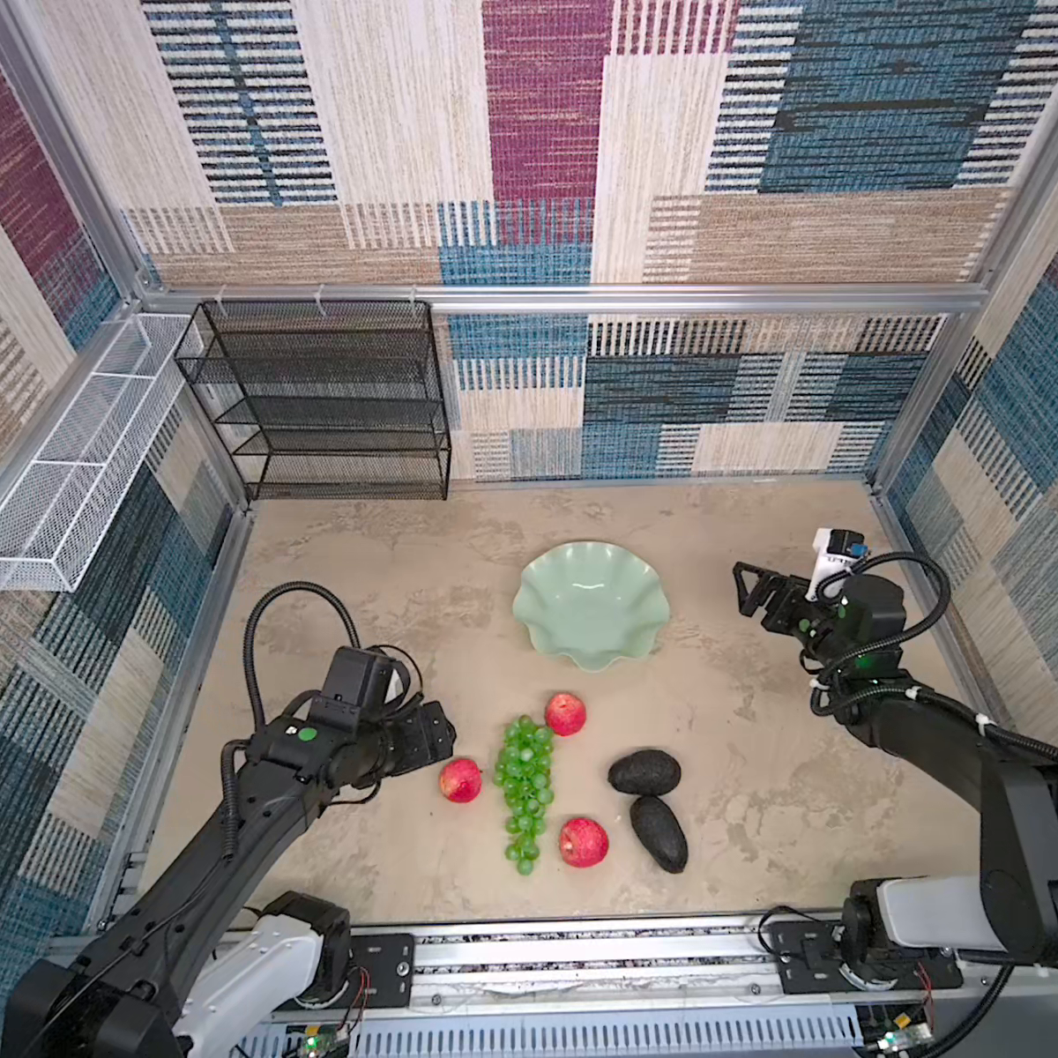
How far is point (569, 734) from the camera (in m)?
0.91
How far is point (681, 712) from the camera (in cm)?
94.3
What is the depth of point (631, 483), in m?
1.27
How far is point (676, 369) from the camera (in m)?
1.10
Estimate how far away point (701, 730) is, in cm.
94.0
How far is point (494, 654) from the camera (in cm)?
104.0
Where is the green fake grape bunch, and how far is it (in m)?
(525, 769), 0.851 m
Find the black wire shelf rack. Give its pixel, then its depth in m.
(310, 400), 1.129 m
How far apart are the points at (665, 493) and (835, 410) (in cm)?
32.2
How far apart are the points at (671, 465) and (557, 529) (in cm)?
26.6
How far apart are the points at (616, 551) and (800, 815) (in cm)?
44.5
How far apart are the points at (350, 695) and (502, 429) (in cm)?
66.2
